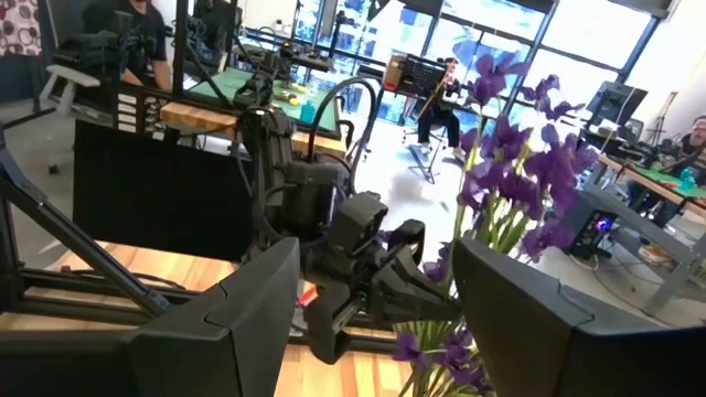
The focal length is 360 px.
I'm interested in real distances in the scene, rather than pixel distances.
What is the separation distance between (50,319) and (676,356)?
2.334ft

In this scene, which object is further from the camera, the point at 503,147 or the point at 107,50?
the point at 107,50

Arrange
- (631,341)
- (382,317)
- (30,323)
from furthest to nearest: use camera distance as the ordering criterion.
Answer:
(30,323)
(382,317)
(631,341)

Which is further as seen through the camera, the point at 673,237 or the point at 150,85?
the point at 673,237

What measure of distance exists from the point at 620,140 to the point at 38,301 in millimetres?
4080

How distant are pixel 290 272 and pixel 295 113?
5.491ft

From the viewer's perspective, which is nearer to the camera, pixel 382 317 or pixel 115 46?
pixel 382 317

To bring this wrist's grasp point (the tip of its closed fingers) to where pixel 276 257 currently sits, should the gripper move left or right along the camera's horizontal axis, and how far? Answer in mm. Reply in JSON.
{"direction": "left", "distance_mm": 29}

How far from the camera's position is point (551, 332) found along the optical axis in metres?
0.064

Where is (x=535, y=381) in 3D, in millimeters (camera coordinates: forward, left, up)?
(69, -36, -36)

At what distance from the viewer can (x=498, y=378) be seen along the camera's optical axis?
0.082 m

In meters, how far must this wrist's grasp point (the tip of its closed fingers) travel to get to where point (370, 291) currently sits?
0.224

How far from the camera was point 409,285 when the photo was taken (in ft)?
1.072

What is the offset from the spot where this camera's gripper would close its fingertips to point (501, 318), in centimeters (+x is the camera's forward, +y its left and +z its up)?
(-2.9, -2.3, -1.0)

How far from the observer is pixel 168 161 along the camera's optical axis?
59.51 inches

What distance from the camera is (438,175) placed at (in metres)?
3.966

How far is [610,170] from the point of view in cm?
322.4

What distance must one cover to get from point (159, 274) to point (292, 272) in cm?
67.1

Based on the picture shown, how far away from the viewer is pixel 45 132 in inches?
106.25

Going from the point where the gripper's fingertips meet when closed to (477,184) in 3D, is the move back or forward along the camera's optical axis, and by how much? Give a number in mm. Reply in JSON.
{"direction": "forward", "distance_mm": 130}

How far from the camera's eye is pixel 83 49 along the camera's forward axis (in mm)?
1238

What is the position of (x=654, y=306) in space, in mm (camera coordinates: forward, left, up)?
(2572, -2210, -819)

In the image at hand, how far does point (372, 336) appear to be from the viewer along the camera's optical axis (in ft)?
2.126

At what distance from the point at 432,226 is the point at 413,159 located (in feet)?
4.904

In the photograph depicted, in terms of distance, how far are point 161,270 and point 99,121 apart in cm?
117.3

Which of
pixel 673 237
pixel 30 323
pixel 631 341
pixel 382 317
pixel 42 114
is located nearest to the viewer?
pixel 631 341

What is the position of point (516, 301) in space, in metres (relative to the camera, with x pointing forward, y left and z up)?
(0.074, -0.035, -0.022)
